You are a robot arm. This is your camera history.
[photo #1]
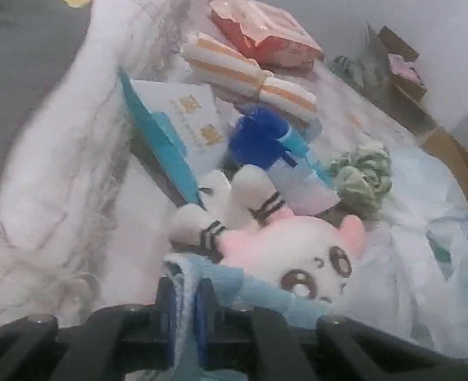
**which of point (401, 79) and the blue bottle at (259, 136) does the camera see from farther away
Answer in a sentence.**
The more distant is point (401, 79).

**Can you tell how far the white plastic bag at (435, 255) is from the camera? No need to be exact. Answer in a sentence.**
It's roughly 302 mm from the lens.

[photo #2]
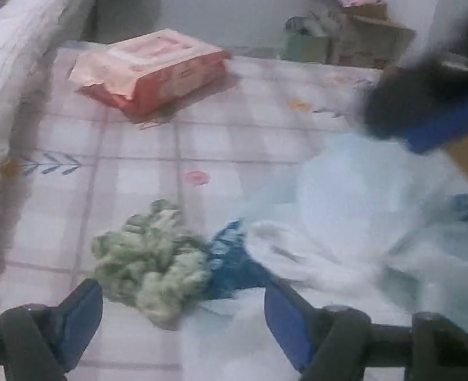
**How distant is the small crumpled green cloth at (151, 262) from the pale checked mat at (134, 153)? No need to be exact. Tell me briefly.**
About 181 mm apart.

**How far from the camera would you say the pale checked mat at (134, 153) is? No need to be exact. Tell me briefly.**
417 mm, roughly.

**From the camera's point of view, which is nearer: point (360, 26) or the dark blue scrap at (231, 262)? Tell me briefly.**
The dark blue scrap at (231, 262).

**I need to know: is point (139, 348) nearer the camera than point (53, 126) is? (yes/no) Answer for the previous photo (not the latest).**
yes

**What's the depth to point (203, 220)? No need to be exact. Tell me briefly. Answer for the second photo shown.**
About 357 mm.

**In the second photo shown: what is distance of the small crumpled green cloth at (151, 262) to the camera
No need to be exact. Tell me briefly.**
Roughly 263 mm from the viewpoint.

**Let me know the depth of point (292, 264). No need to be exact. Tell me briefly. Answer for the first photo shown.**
About 237 mm.

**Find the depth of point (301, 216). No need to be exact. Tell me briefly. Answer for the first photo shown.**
About 270 mm.

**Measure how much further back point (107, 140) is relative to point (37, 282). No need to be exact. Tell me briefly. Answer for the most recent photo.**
About 157 mm further away.

